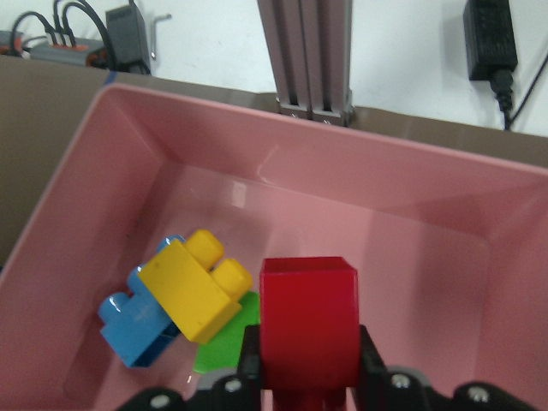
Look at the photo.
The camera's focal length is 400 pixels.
Distance of the red brick at pixel 307,320 from the lens, in inches? Close to 5.0 inches.
Please tell me the depth of the surface at 39,345 as seen from the camera. Measure in inches. 11.6 inches or so.
Give an estimate of the distance between the red brick at pixel 307,320 and the surface at 530,341. Measure in inches. Around 7.0 inches.
Determine whether the surface at 403,194 or the surface at 475,20 is closer to the camera. Should be the surface at 403,194.
How far is the surface at 441,155 away from the surface at 39,345, in inches? I'd say 12.3 inches.
